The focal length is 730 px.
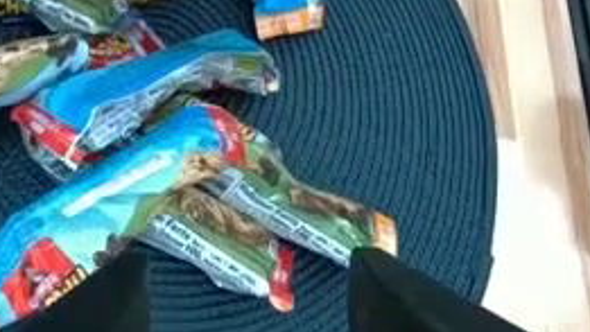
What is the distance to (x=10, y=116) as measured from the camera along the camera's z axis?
0.948ft

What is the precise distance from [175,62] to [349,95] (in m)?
0.111

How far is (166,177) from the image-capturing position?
0.879 ft

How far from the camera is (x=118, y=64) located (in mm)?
294

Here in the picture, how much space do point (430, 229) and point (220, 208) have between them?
0.404 feet

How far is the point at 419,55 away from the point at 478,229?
0.097 m

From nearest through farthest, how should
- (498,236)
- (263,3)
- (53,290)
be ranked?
(53,290) → (263,3) → (498,236)

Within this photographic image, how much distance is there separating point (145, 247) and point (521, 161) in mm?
220

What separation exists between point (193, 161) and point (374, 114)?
134 millimetres

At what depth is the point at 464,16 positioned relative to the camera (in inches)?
17.15

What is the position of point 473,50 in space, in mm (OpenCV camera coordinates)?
(97, -64, 424)

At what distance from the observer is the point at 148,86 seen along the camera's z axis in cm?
28.2

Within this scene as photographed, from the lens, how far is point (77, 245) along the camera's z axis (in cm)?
26.1

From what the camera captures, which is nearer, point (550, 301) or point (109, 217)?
point (109, 217)

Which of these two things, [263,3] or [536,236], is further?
[536,236]

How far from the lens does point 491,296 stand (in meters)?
0.375

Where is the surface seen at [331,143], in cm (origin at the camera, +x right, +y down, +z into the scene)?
(1.6, -1.1, 36.0)

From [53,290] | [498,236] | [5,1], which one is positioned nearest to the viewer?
[53,290]

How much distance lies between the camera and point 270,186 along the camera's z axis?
0.305 meters

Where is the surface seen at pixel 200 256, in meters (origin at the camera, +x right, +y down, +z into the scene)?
(-0.038, 0.035, 0.286)

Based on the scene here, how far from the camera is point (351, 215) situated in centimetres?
32.8

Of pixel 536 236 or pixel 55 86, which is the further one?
pixel 536 236

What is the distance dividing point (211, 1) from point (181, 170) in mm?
118
